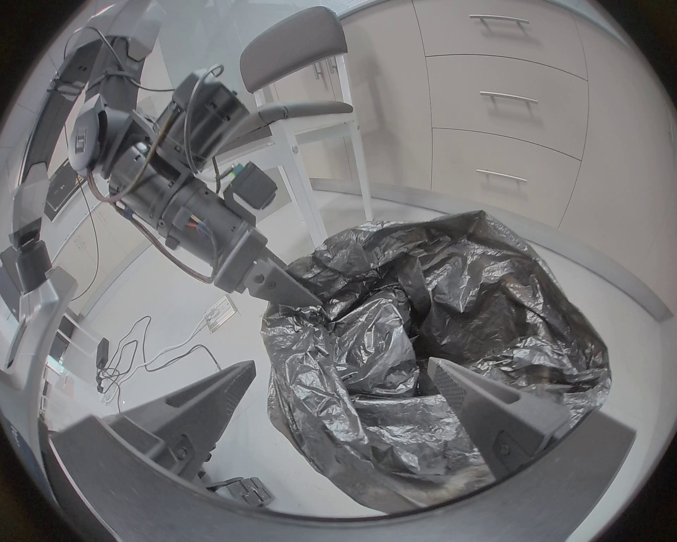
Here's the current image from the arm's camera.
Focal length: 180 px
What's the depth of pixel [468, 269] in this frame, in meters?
About 0.160 meters

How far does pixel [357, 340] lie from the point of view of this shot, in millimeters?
About 136 millimeters

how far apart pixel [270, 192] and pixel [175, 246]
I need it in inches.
About 3.7 inches

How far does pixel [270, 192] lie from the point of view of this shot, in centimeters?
About 14.4 centimeters

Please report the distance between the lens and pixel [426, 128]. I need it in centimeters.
About 45.1 centimeters

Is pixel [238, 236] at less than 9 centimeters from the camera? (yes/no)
No

